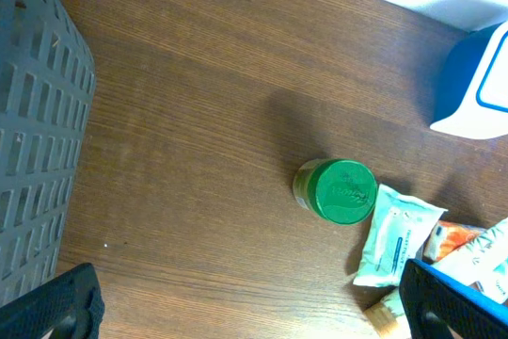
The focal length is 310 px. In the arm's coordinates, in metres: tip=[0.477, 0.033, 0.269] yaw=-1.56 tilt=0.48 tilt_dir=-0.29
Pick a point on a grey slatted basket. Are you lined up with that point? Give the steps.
Grey slatted basket: pixel (23, 84)
Going straight down, the gripper lands at: (216, 197)
Offset right in the picture ≈ -0.124 m
Offset up in the picture ≈ 0.085 m
Picture right, in the arm's axes = (cos(yaw), sin(yaw)) = (cos(-1.56), sin(-1.56)) = (0.011, -1.000)
Picture up, in the arm's axes = (-sin(yaw), cos(yaw)) = (1.000, 0.011)
Move = offset right × picture right + offset up × picture up = -0.124 × (0.011, -1.000) + 0.085 × (1.000, 0.011) = (0.084, 0.125) m
New position = tip + move = (0.477, 0.033) + (0.084, 0.125) = (0.561, 0.158) m
Distance to move = √(0.084² + 0.125²) = 0.151 m
Lined up (within 0.02 m)? 0.151 ≥ 0.02, so no
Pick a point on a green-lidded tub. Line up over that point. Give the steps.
Green-lidded tub: pixel (333, 182)
Going straight down, the gripper lands at: (216, 197)
Offset right in the picture ≈ 0.109 m
Offset up in the picture ≈ 0.023 m
Picture right, in the arm's axes = (cos(yaw), sin(yaw)) = (cos(-1.56), sin(-1.56)) = (0.011, -1.000)
Picture up, in the arm's axes = (-sin(yaw), cos(yaw)) = (1.000, 0.011)
Move = offset right × picture right + offset up × picture up = 0.109 × (0.011, -1.000) + 0.023 × (1.000, 0.011) = (0.024, -0.109) m
New position = tip + move = (0.477, 0.033) + (0.024, -0.109) = (0.501, -0.076) m
Distance to move = √(0.024² + (-0.109)²) = 0.112 m
Lined up before the move (within 0.02 m)? 0.112 ≥ 0.02, so no
